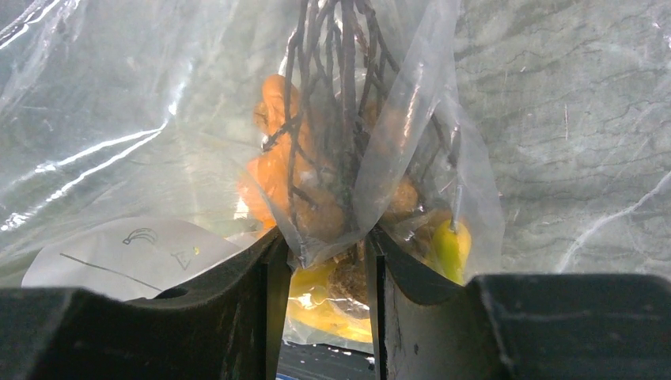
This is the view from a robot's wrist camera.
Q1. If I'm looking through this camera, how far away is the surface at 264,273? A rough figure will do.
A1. Around 10 cm.

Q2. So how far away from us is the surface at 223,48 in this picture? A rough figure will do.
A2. Around 17 cm.

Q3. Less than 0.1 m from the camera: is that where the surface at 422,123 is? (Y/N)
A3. N.

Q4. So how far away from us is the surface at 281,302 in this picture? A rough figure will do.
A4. Around 12 cm.

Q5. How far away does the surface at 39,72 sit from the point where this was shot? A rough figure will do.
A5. Around 24 cm.

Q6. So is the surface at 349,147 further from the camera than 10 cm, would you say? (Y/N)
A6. Y.

